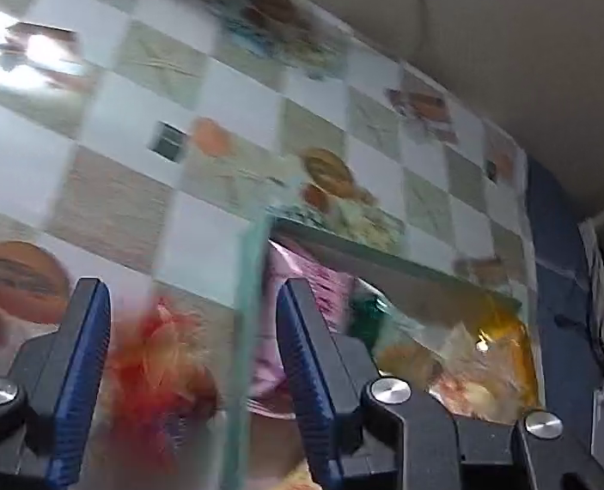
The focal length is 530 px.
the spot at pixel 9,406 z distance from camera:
0.066 m
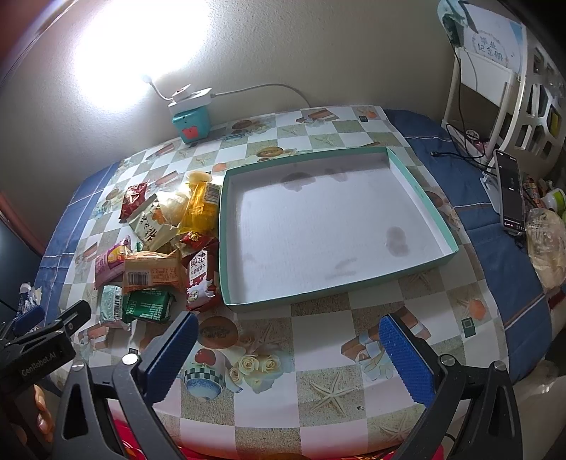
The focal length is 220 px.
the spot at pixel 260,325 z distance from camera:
0.232 m
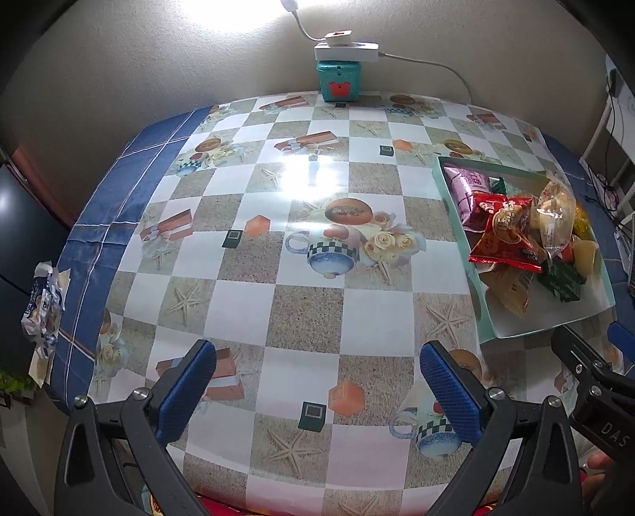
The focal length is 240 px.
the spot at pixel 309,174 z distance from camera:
0.302 m
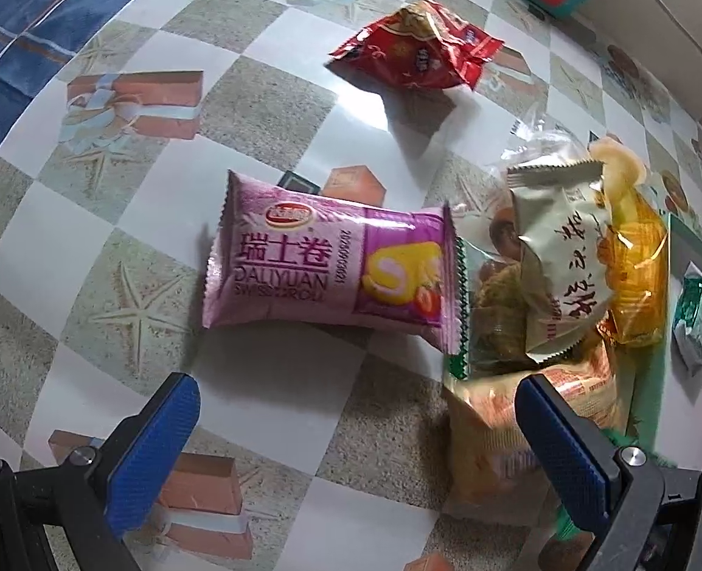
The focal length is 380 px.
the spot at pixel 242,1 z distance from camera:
0.196 m
